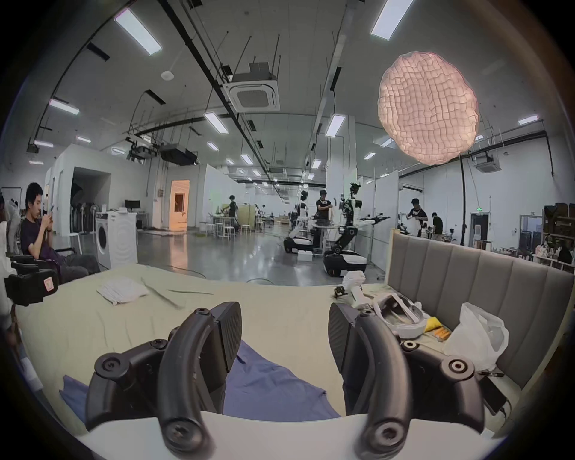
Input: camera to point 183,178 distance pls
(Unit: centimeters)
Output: 644.3 cm
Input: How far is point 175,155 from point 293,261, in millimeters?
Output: 6367 mm
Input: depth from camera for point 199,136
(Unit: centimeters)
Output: 616.2 cm
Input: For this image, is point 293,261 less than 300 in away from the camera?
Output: yes
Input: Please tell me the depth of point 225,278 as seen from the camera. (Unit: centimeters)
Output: 227.3 cm
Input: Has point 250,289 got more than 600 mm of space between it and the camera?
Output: yes
